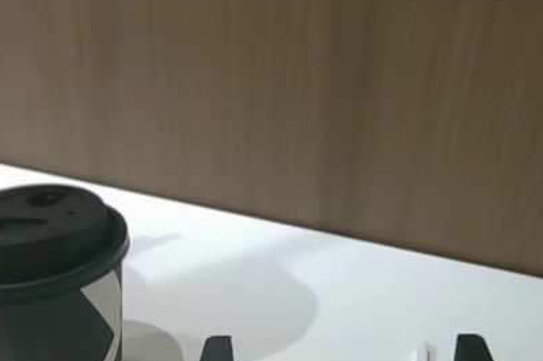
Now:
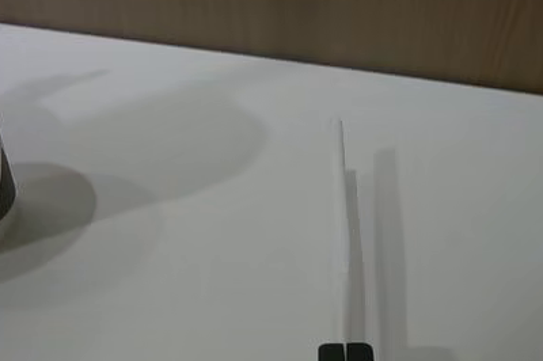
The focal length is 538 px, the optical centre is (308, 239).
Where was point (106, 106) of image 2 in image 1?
[184, 269]
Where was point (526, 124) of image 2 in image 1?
[533, 305]
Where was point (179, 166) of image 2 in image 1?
[249, 331]
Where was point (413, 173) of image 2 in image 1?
[441, 348]
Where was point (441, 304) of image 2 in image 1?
out of view
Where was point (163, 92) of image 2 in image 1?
[230, 259]
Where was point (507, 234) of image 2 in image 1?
out of view
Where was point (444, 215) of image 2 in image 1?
out of view
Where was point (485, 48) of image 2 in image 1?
[498, 238]
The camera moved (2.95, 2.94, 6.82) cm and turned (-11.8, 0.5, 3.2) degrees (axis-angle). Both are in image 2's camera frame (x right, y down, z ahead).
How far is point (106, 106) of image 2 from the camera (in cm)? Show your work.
Match in image 1: (184, 269)
Lens distortion: small
Corrected for the turn = (184, 269) rotated by (11.8, -0.5, -3.2) degrees = (177, 165)
Parallax in x = 177 - 106 = 71 px
Pixels from centre = 177 - 308 = -131 px
Depth = (focal length × move right - pixels from centre × move ahead) / parallax = (538 × 2.95 - (-131) × 6.82) / 71 = (1587.1 - (-893.42)) / 71 = 2480.52 / 71 = 34.9 cm
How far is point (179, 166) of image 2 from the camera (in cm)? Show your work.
Match in image 1: (249, 331)
Lens distortion: small
Corrected for the turn = (249, 331) rotated by (11.8, -0.5, -3.2) degrees = (247, 223)
Parallax in x = 247 - 179 = 68 px
Pixels from centre = 247 - 308 = -61 px
Depth = (focal length × move right - pixels from centre × move ahead) / parallax = (538 × 2.95 - (-61) × 6.82) / 68 = (1587.1 - (-416.02)) / 68 = 2003.12 / 68 = 29.5 cm
